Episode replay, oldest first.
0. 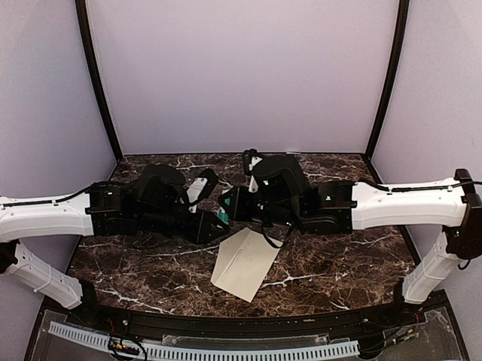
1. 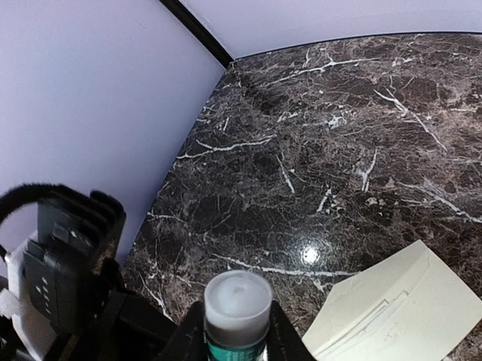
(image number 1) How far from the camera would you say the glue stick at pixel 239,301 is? About 74 mm from the camera.
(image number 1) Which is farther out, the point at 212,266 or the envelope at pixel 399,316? The point at 212,266, I'd say.
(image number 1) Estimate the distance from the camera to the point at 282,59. Somewhere near 584 mm.
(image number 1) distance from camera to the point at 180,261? The depth is 472 mm.
